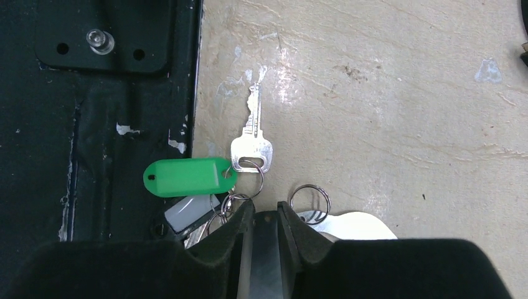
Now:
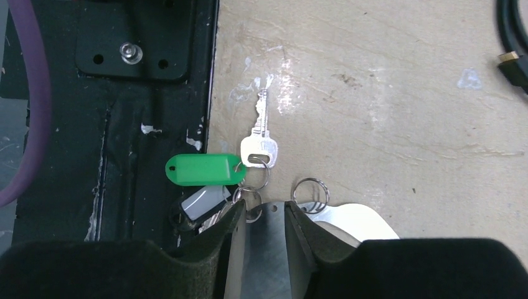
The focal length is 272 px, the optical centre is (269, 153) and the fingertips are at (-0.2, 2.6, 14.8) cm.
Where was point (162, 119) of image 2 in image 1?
[140, 118]
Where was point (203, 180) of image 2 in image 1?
[188, 190]
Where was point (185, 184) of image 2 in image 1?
[167, 195]
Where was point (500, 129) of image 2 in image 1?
[522, 128]
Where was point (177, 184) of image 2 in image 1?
[157, 195]
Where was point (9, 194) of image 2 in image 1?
out of view
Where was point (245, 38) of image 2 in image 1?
[235, 24]
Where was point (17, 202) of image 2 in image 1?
out of view
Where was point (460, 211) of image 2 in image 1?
[474, 219]
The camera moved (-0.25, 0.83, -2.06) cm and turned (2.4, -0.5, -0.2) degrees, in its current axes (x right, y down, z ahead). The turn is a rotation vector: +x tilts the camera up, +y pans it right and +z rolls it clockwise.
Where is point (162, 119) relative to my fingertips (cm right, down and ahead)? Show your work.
Match in image 1: (140, 118)
Lens distortion: small
With the camera's turn undone = (140, 118) rotated by (-2.4, 0.5, 0.2) degrees = (144, 129)
Disparity in x = 144 − 162 = -18 px
Pixels from centre = 144 − 269 = -125 px
Depth = (focal length × move right − pixels from centre × move ahead) / disparity = (272 × (-0.25) − (-125) × (-2.06)) / (-18) = (-68 − 257.5) / (-18) = -325.5 / (-18) = 18.1 cm
Right of the camera = (x − centre x) × depth / focal length = (162 − 269) × 18.1 / 272 = -7.1 cm
Down from the camera = (y − centre y) × depth / focal length = (119 − 153) × 18.1 / 272 = -2.3 cm
Offset = (right, down, depth) − fingertips = (-7.1, -2.3, 18.1) − (-0.2, 2.6, 14.8) = (-6.9, -4.9, 3.3) cm
If I closed now, would that point be between the fingertips? no
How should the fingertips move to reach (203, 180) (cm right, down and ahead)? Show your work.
Match in image 1: (188, 190)
Lens distortion: small
With the camera's turn undone = (188, 190) rotated by (-2.4, 0.5, 0.2) degrees = (190, 201)
Disparity in y = 201 − 180 = 21 px
Pixels from centre = 201 − 153 = 48 px
Depth = (focal length × move down − pixels from centre × move ahead) / disparity = (272 × 0.83 − 48 × (-2.06)) / 21 = (225.76 − (-98.88)) / 21 = 324.64 / 21 = 15.5 cm
Right of the camera = (x − centre x) × depth / focal length = (203 − 269) × 15.5 / 272 = -3.8 cm
Down from the camera = (y − centre y) × depth / focal length = (180 − 153) × 15.5 / 272 = 1.5 cm
Offset = (right, down, depth) − fingertips = (-3.8, 1.5, 15.5) − (-0.2, 2.6, 14.8) = (-3.6, -1.1, 0.7) cm
If I closed now, would that point be between the fingertips? maybe
